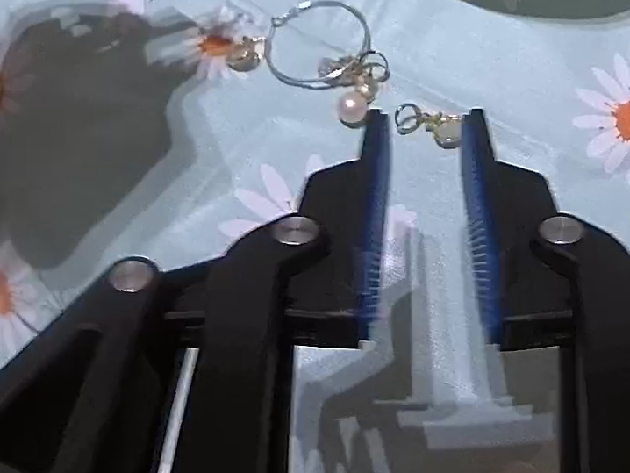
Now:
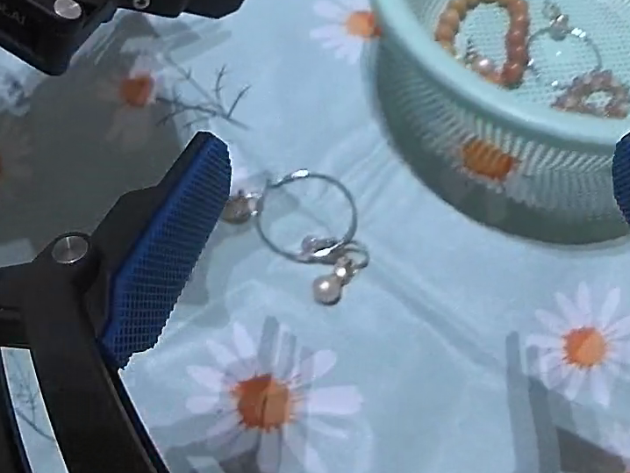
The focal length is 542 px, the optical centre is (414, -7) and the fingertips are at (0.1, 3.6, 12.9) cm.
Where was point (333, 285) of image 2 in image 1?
[358, 102]
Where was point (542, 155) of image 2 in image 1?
out of view
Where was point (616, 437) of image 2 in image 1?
out of view
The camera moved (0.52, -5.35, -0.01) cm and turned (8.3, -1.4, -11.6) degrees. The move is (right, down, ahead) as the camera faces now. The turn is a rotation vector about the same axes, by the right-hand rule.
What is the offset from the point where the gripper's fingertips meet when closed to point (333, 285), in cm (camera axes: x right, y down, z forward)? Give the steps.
In image 1: (358, 102)
Lens distortion: too large to triangulate
Depth ≈ 19.8 cm
Right of the camera ≈ -3.3 cm
Down from the camera ≈ 12.0 cm
Offset = (right, down, depth) − fingertips = (-3.3, 12.0, 19.8) − (0.1, 3.6, 12.9) = (-3.4, 8.4, 6.9) cm
Between the fingers? no
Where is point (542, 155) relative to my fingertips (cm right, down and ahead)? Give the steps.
In image 1: out of view, so can't triangulate
Depth ≈ 22.0 cm
Right of the camera ≈ 5.5 cm
Down from the camera ≈ 7.0 cm
Offset = (right, down, depth) − fingertips = (5.5, 7.0, 22.0) − (0.1, 3.6, 12.9) = (5.4, 3.4, 9.1) cm
Between the fingers? no
